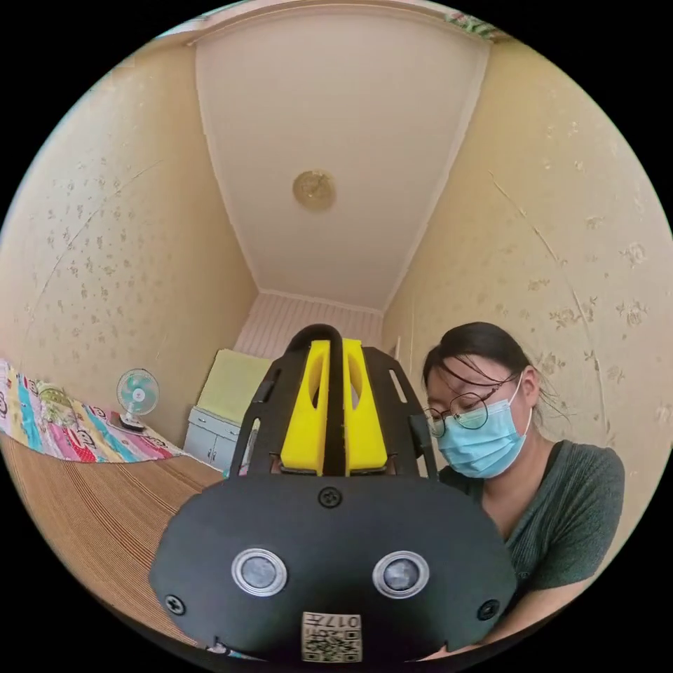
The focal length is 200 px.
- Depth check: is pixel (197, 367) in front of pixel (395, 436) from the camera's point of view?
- no
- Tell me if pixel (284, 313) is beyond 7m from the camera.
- no
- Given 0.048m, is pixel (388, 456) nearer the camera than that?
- no
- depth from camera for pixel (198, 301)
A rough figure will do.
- approximately 2.1m
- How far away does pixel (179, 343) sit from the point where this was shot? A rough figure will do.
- approximately 1.9m
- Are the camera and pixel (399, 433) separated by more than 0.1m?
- no
